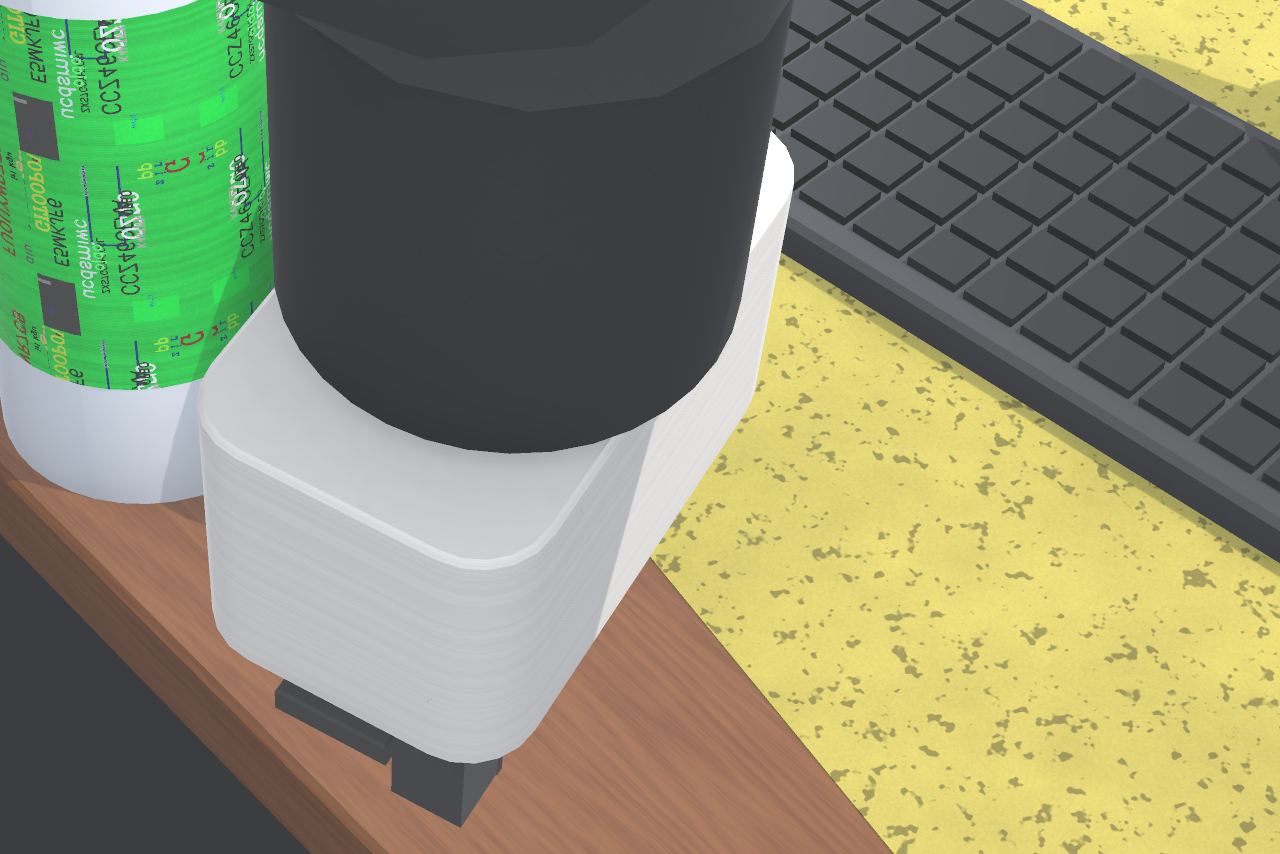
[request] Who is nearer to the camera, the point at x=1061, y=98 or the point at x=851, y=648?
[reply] the point at x=851, y=648
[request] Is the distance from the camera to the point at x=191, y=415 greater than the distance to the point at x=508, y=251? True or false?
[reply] true
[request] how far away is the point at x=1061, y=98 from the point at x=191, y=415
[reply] 276mm
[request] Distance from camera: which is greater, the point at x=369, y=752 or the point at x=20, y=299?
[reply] the point at x=20, y=299
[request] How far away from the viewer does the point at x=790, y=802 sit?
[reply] 650mm
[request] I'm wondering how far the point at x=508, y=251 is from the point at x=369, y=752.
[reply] 112mm
